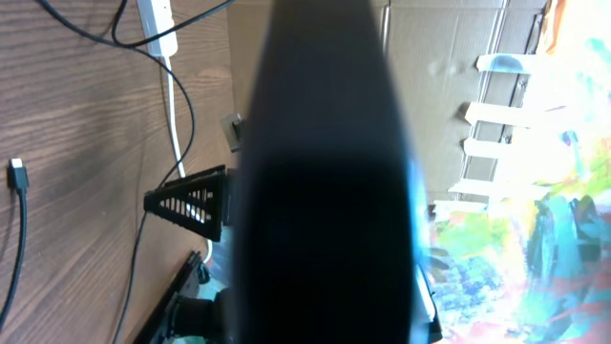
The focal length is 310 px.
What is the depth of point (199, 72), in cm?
67.9
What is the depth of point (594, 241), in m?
1.09
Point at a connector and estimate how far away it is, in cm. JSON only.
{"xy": [17, 172], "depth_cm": 28.1}
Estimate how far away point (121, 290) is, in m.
0.45
